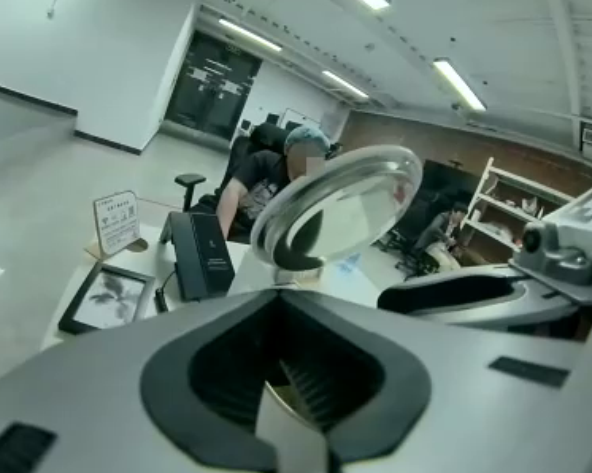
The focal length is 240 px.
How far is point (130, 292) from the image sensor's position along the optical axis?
36.1cm

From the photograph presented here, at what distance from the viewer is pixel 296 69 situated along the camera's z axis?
3943mm

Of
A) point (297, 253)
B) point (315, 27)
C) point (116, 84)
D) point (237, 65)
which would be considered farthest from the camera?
point (237, 65)

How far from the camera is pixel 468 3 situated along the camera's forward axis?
4.043 ft

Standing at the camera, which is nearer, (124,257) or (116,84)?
(124,257)

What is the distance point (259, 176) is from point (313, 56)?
399.3cm

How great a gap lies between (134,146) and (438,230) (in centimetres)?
431.8

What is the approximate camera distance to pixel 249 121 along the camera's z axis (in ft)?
13.97

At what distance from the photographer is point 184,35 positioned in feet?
8.75

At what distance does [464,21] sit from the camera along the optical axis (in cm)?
148.9

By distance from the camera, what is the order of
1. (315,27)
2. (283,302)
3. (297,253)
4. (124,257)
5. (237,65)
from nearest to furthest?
(283,302) < (297,253) < (124,257) < (315,27) < (237,65)

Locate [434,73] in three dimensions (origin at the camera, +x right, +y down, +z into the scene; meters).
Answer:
(2.145, -2.296, 2.778)

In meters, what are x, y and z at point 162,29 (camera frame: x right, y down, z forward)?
(-1.800, -2.689, 2.128)

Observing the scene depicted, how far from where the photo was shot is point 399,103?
15.218 feet

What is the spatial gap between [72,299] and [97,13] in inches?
153.13

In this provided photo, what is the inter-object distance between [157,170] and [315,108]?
339.4cm

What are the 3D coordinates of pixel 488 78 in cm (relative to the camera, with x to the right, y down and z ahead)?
(262.6, -190.0, 225.8)

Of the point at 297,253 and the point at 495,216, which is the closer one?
the point at 297,253

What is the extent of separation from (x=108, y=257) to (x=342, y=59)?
4.98 m

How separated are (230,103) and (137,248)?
4754mm

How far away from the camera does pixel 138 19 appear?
1914 mm

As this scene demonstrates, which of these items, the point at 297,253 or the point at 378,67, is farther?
the point at 378,67

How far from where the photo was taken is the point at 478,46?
5.768ft
